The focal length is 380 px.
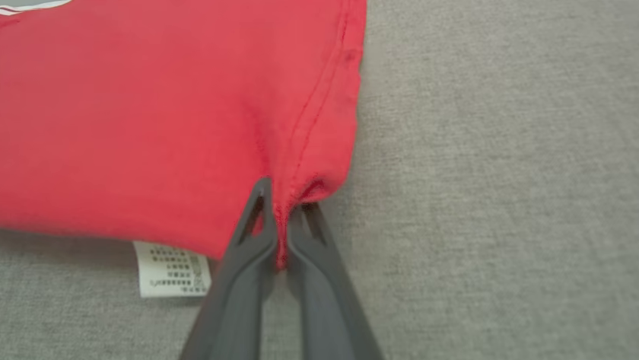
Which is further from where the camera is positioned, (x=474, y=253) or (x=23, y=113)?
(x=23, y=113)

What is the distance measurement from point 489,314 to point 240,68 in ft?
0.534

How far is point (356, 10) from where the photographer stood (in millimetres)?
225

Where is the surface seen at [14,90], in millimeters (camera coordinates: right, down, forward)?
(-205, -60, 226)

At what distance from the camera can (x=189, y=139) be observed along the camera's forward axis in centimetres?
17.5

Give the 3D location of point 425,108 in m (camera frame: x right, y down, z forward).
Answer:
(0.047, -0.033, 0.171)

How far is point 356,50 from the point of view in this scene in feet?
0.648

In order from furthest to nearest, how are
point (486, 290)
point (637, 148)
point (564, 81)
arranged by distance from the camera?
point (564, 81), point (637, 148), point (486, 290)

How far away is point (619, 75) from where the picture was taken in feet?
0.558

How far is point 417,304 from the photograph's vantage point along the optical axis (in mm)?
124

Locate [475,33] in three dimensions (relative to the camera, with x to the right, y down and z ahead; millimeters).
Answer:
(82, -78, 201)

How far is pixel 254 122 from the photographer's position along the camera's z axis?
0.569 ft

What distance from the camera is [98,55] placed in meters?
0.247

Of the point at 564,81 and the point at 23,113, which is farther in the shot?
the point at 23,113

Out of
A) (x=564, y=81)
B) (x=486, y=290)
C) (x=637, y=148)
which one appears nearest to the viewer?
(x=486, y=290)

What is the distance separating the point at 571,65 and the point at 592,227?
0.282 feet

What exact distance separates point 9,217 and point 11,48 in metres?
0.217

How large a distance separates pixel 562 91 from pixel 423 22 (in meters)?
0.084

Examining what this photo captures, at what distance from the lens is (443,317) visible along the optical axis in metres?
0.121

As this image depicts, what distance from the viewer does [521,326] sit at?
11.8cm

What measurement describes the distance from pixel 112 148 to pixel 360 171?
0.400ft

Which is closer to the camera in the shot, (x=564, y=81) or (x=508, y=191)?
(x=508, y=191)

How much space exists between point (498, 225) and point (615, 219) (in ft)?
0.124
